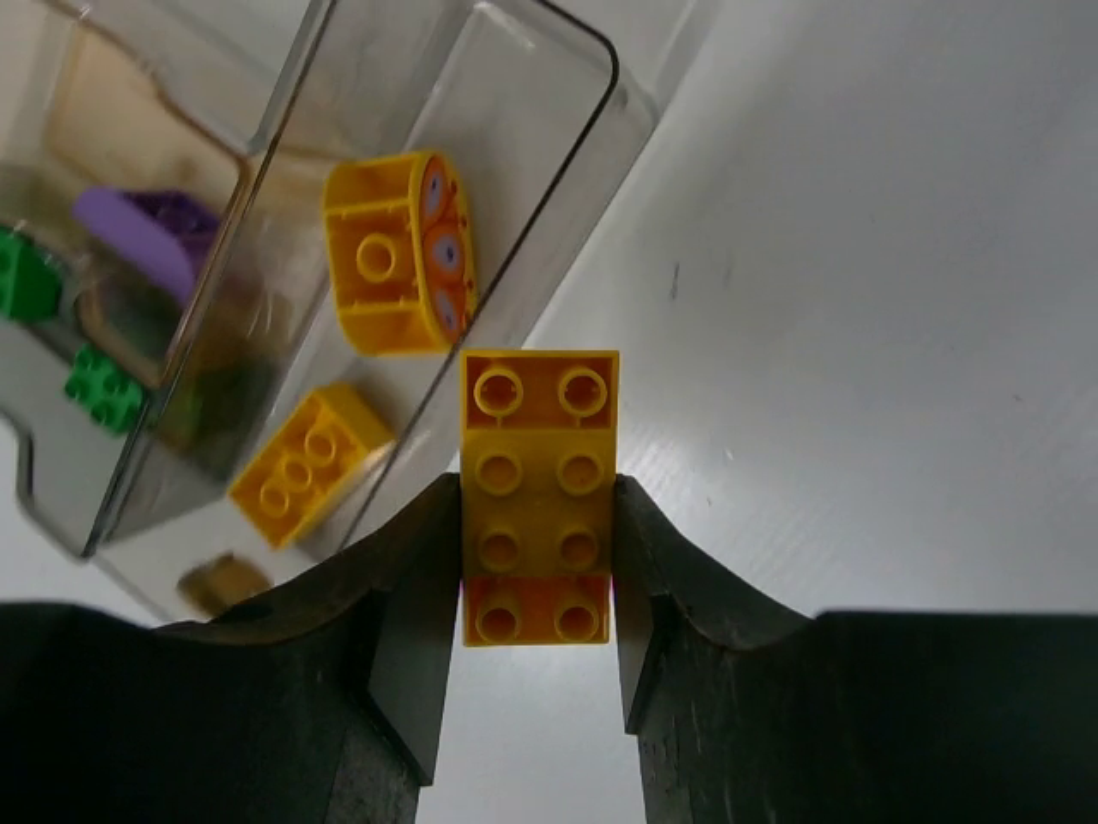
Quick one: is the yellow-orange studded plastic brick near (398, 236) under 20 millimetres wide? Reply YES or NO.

NO

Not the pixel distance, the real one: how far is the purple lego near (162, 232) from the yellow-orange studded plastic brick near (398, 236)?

100 millimetres

